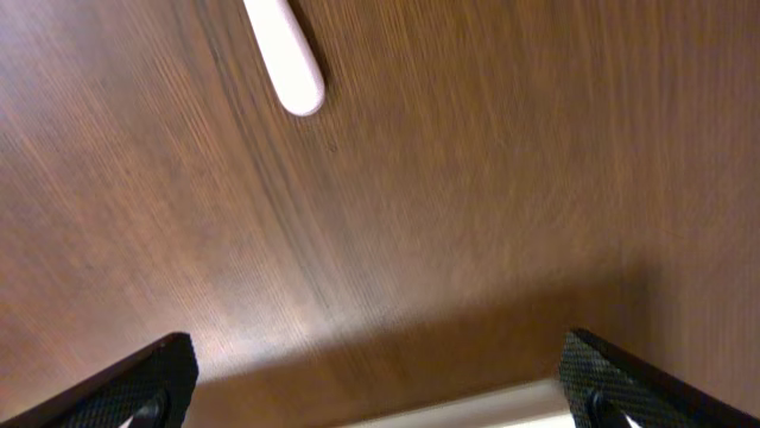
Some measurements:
Say how far the tool tip is from the white plastic utensil at x=283, y=46.
Answer:
about 13.9 cm
